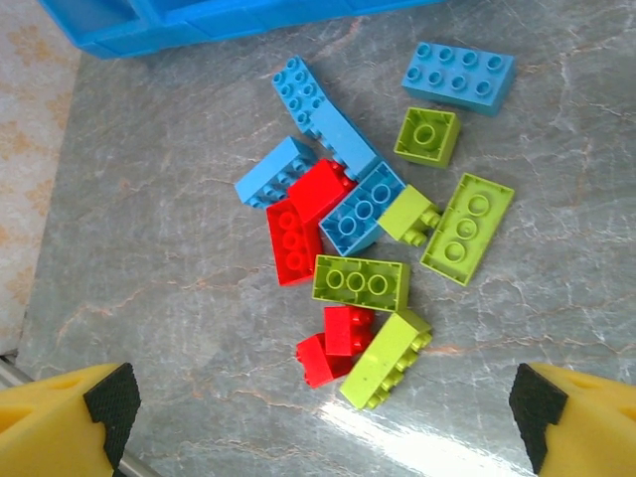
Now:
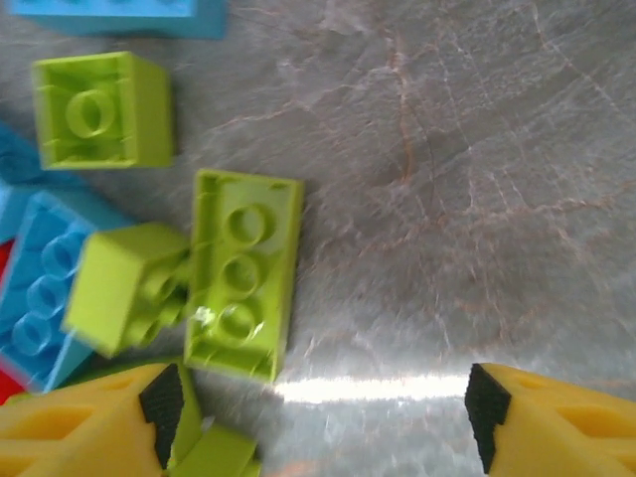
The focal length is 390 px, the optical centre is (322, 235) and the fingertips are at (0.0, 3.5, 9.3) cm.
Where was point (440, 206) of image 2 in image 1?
[588, 226]
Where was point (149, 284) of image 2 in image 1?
[426, 215]
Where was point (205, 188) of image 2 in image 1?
[463, 182]
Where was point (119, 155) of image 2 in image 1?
[430, 155]
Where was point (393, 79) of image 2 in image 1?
[581, 157]
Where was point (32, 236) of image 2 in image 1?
[367, 181]
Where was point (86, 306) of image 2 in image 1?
[392, 216]
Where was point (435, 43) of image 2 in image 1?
[612, 145]
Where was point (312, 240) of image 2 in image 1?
[507, 225]
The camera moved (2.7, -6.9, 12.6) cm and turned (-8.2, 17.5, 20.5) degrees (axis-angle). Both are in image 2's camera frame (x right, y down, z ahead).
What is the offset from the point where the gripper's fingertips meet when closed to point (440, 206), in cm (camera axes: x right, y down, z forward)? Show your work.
Same point in image 1: (588, 226)
Lens distortion: small
Without the rotation = (588, 226) rotated by (8.2, -17.5, -20.5) degrees = (420, 112)
Parallax in y = 112 − 206 = -94 px
Pixels from centre = 112 − 235 = -123 px
Depth = (focal length × move down − pixels from centre × move ahead) ÷ parallax = (390 × (-6.9) − (-123) × 12.6) ÷ (-94) = (-2691 − (-1549.8)) ÷ (-94) = -1141.2 ÷ (-94) = 12.1 cm
Right of the camera = (x − centre x) × depth ÷ focal length = (440 − 322) × 12.1 ÷ 390 = 3.7 cm
Down from the camera = (y − centre y) × depth ÷ focal length = (206 − 235) × 12.1 ÷ 390 = -0.9 cm
Offset = (right, down, depth) − fingertips = (3.7, -0.9, 12.1) − (0.0, 3.5, 9.3) = (3.7, -4.4, 2.8) cm
Between the fingers? no
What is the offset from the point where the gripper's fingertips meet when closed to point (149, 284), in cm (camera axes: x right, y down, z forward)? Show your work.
Same point in image 1: (426, 215)
Lens distortion: small
Without the rotation = (426, 215) rotated by (8.2, -17.5, -20.5) degrees = (284, 146)
Parallax in y = 146 − 284 = -138 px
Pixels from centre = 146 − 235 = -89 px
Depth = (focal length × move down − pixels from centre × move ahead) ÷ parallax = (390 × (-6.9) − (-89) × 12.6) ÷ (-138) = (-2691 − (-1121.4)) ÷ (-138) = -1569.6 ÷ (-138) = 11.4 cm
Right of the camera = (x − centre x) × depth ÷ focal length = (149 − 322) × 11.4 ÷ 390 = -5.1 cm
Down from the camera = (y − centre y) × depth ÷ focal length = (284 − 235) × 11.4 ÷ 390 = 1.4 cm
Offset = (right, down, depth) − fingertips = (-5.1, 1.4, 11.4) − (0.0, 3.5, 9.3) = (-5.1, -2.1, 2.1) cm
Between the fingers? no
